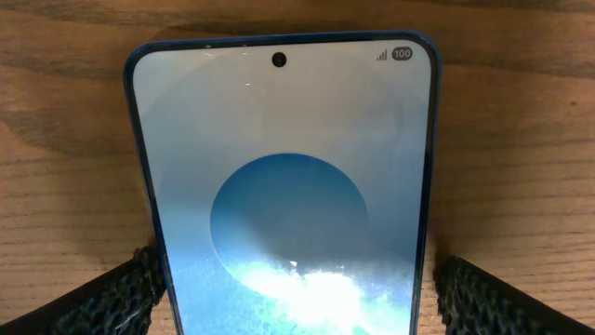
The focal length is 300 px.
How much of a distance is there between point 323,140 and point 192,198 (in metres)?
0.037

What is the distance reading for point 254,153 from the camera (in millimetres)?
75

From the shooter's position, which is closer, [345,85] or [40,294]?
[345,85]

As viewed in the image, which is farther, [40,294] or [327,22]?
[40,294]

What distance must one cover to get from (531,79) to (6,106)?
13.8 cm

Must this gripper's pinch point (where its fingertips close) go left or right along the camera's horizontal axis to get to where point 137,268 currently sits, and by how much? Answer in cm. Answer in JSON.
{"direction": "left", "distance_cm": 4.6}

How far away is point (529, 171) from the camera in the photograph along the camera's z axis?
8.6 cm

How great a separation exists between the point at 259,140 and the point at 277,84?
0.014m

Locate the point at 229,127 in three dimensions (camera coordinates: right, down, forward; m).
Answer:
(-0.017, -0.010, 0.073)

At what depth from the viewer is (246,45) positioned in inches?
2.70

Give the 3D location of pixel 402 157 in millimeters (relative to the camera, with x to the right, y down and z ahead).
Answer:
(26, -3, 76)

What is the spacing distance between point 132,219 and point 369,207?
69 mm

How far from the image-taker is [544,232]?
9.2 centimetres

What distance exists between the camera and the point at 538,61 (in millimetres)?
77

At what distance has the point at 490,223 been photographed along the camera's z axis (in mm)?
91

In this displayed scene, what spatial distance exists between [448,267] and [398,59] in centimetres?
6.5

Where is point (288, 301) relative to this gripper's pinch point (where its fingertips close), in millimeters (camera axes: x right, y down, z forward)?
(-2, 5, -7)

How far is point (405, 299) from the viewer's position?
89 mm

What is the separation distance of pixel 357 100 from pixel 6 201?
0.341 feet

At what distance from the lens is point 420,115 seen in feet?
0.239

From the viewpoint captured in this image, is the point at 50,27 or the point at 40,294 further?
the point at 40,294

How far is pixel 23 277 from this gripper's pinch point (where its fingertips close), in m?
0.087

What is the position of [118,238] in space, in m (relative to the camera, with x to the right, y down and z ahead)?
(-0.055, 0.022, 0.092)

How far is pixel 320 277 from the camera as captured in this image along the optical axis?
8.6 centimetres
